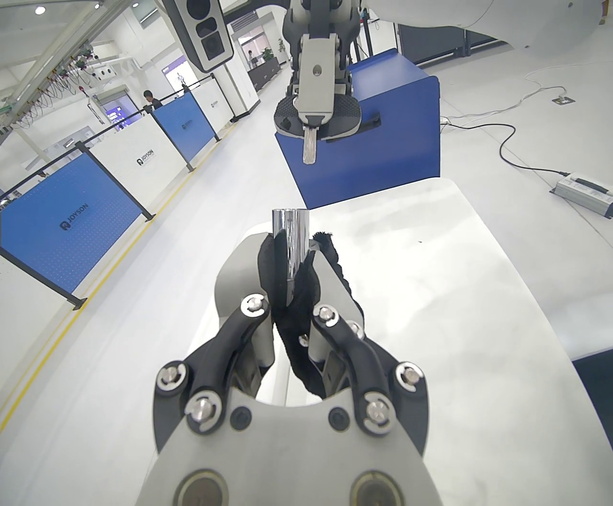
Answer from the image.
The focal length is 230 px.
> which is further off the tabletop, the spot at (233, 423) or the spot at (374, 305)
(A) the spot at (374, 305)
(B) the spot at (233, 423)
(B) the spot at (233, 423)
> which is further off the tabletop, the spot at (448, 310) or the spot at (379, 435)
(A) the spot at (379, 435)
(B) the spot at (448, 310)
(A) the spot at (379, 435)
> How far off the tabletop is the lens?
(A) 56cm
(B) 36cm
(B) 36cm
